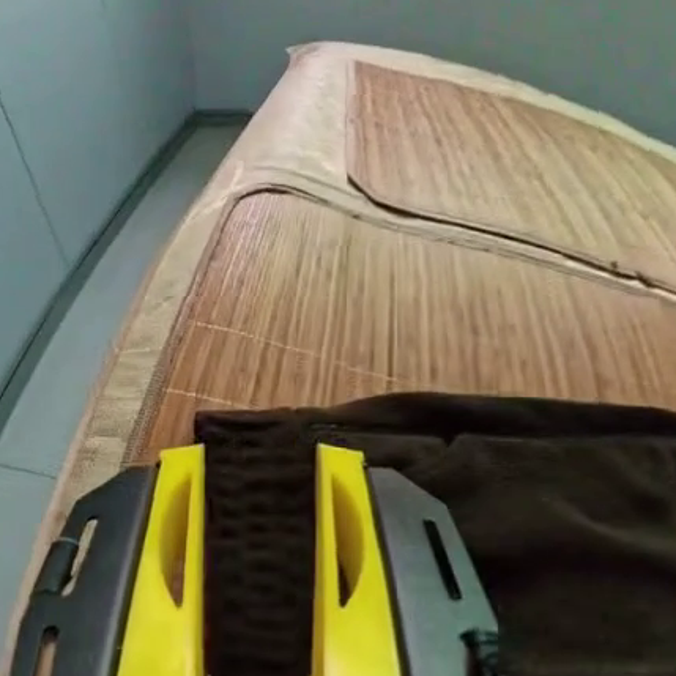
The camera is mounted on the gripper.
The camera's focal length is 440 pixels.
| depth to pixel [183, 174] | 58.0 inches |
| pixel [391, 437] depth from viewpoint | 10.1 inches |
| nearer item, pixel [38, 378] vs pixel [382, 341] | Pixel [382, 341] |
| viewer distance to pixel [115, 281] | 43.5 inches |
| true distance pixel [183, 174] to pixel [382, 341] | 54.4 inches |
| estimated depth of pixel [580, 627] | 8.6 inches |
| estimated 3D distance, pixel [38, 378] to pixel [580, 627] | 42.9 inches |
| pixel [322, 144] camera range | 21.3 inches |
